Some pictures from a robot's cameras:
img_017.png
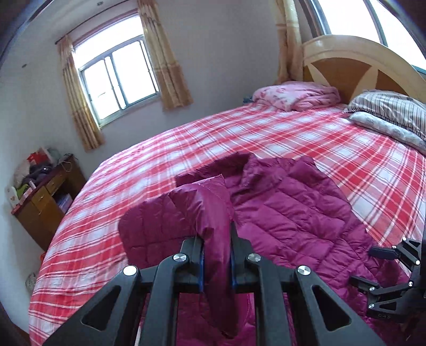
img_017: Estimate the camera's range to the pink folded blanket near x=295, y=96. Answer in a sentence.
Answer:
It's about 80 centimetres away.
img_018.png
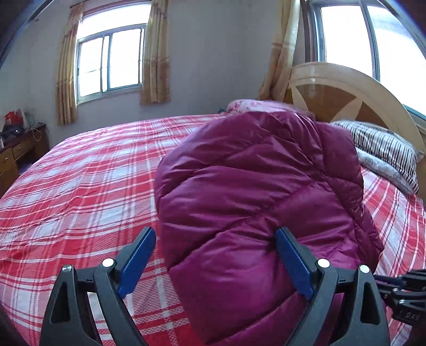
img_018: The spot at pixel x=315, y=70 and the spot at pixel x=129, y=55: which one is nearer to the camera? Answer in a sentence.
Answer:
The closer one is the spot at pixel x=315, y=70.
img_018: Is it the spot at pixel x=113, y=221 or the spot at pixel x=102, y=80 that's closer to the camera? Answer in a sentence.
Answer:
The spot at pixel x=113, y=221 is closest.
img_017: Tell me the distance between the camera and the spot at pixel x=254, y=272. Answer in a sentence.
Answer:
It's roughly 7 centimetres from the lens.
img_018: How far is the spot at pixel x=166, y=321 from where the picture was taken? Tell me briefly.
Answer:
11 centimetres from the camera.
